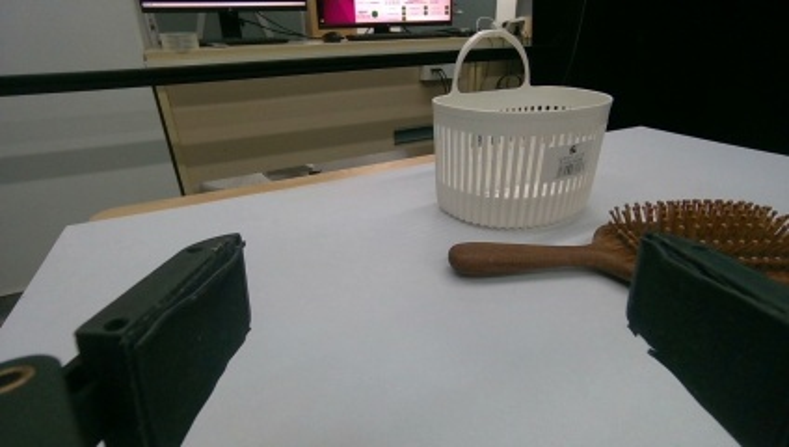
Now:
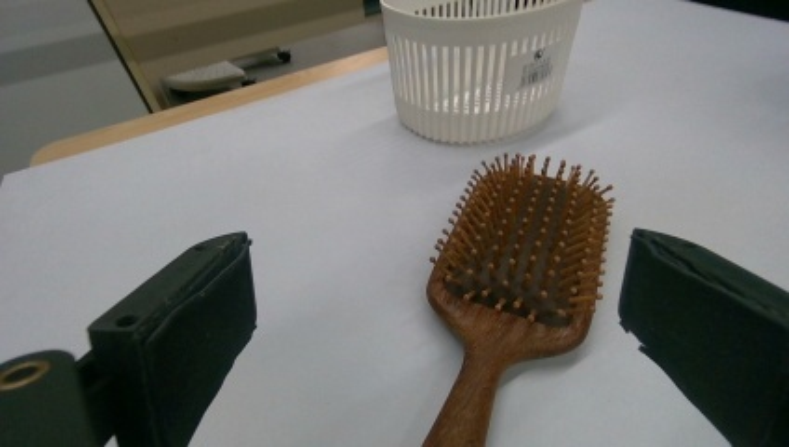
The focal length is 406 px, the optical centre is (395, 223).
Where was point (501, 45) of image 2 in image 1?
[540, 137]
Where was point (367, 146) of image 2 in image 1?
[408, 225]
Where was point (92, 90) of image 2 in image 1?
[141, 186]
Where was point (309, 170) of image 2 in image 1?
[353, 240]
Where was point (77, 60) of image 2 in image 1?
[136, 160]
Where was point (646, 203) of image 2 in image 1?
hidden
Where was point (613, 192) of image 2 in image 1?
hidden
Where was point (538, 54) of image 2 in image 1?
[573, 149]
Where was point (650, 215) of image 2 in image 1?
hidden
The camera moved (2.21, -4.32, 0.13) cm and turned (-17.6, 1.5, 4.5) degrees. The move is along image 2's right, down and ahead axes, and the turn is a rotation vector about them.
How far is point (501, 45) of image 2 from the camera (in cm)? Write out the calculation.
Same point in image 1: (540, 137)
Lens distortion: small
Without the rotation = (540, 137) rotated by (17.6, -1.5, -4.5) degrees = (533, -18)
Disparity in y = -18 − 45 = -63 px
Pixels from centre = -18 − 223 = -241 px
Depth = (focal length × move down − pixels from centre × move ahead) / disparity = (406 × (-4.32) − (-241) × 0.13) / (-63) = (-1753.92 − (-31.33)) / (-63) = -1722.59 / (-63) = 27.3 cm
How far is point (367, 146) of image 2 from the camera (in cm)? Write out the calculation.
Same point in image 1: (408, 225)
Lens distortion: small
Without the rotation = (408, 225) rotated by (17.6, -1.5, -4.5) degrees = (393, 96)
Disparity in y = 96 − 146 = -50 px
Pixels from centre = 96 − 223 = -127 px
Depth = (focal length × move down − pixels from centre × move ahead) / disparity = (406 × (-4.32) − (-127) × 0.13) / (-50) = (-1753.92 − (-16.51)) / (-50) = -1737.41 / (-50) = 34.7 cm
